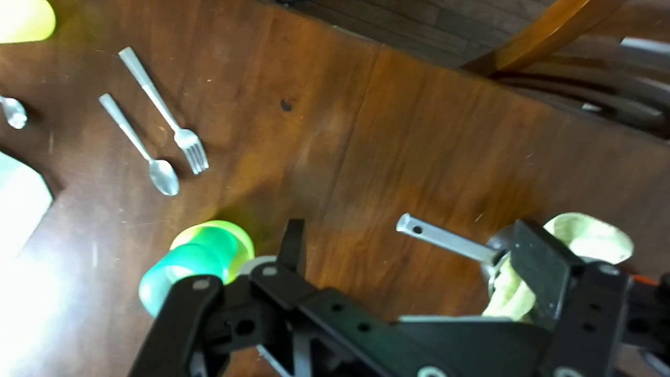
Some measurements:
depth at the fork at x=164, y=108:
53 cm
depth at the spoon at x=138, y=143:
55 cm
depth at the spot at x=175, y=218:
58 cm
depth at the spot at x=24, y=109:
54 cm
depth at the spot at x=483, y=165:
54 cm
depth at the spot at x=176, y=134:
54 cm
